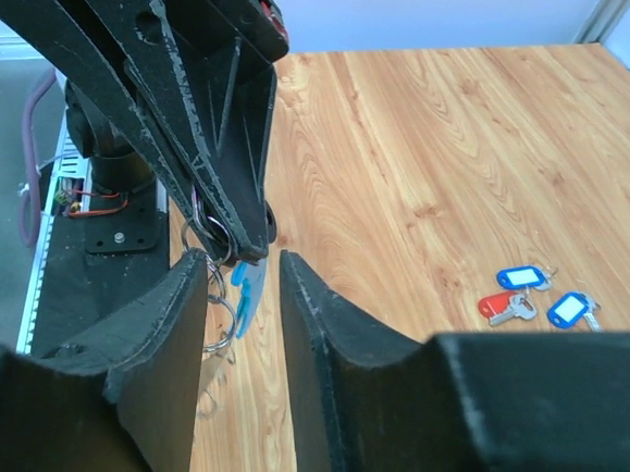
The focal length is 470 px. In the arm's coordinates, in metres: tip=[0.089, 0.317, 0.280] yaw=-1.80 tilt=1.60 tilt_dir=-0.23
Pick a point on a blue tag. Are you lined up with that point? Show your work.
Blue tag: pixel (249, 275)
Spot straight below the gripper: (220, 467)
Offset right in the image ≈ 0.009 m
Offset up in the image ≈ 0.014 m
Image right, in the arm's axes = (cos(yaw), sin(yaw)) = (cos(-1.80), sin(-1.80)) = (-0.227, -0.974)
Image up, in the arm's axes = (-sin(yaw), cos(yaw)) = (0.974, -0.227)
Move = offset right · image right + offset up · image up = 0.009 · (-0.227, -0.974) + 0.014 · (0.974, -0.227) = (0.012, -0.012) m
New position = tip + move = (0.089, 0.317) + (0.012, -0.012) = (0.101, 0.305) m
Length of the move = √(0.012² + (-0.012)²) = 0.017 m
Lined up (within 0.02 m)? 0.017 < 0.02, so yes
